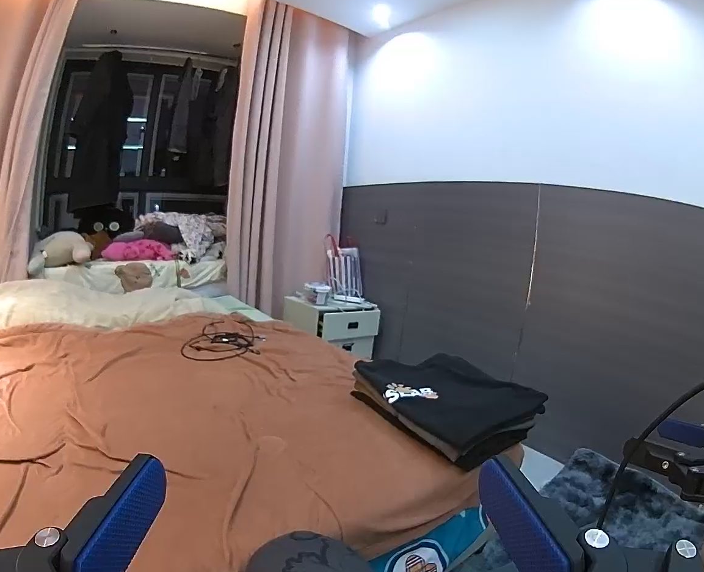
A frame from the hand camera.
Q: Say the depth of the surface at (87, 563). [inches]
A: 1.9 inches.
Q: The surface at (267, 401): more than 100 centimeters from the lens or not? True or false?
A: False.
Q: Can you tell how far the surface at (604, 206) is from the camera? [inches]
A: 49.1 inches.
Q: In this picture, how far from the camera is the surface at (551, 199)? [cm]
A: 142.8 centimeters.
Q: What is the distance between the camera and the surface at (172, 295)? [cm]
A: 143.7 centimeters.
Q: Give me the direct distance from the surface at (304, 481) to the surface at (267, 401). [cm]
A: 29.3 centimeters.
